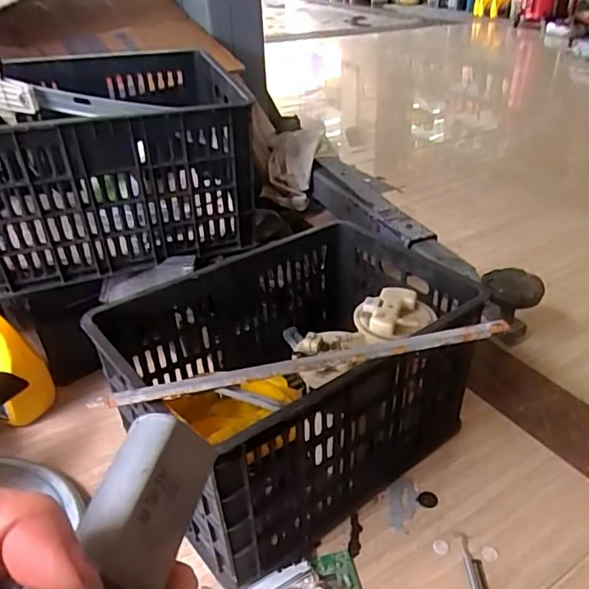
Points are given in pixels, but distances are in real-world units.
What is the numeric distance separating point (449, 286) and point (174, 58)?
684 millimetres

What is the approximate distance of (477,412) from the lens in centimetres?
94.2

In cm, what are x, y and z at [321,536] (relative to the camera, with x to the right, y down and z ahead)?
(3.8, 34.3, 75.6)

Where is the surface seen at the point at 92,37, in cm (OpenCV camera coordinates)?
(-54.2, -69.3, 157.8)

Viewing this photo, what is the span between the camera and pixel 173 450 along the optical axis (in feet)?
0.70

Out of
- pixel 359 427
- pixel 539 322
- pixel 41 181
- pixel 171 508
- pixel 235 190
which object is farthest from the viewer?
pixel 539 322

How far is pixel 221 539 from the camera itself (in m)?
0.65

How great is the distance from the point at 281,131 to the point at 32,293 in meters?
1.13

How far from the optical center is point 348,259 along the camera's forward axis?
103.5 cm

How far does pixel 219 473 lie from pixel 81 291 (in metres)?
0.54

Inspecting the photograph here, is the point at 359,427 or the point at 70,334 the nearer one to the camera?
the point at 359,427

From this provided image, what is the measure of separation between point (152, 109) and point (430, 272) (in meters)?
0.50

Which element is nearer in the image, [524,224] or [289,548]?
[289,548]

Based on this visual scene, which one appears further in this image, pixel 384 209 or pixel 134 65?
pixel 384 209

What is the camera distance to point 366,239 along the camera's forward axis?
3.200 ft

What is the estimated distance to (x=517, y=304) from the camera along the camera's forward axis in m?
1.03

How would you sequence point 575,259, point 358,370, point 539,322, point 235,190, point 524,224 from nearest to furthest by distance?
point 358,370, point 235,190, point 539,322, point 575,259, point 524,224

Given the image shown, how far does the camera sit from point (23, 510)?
0.16 m

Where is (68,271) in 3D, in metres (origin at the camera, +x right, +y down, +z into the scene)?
(-0.380, -0.037, 0.962)

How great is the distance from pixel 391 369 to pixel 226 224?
1.581 ft

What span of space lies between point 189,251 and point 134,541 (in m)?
0.85

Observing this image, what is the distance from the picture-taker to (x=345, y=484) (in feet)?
2.63

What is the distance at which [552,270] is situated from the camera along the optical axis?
1367mm
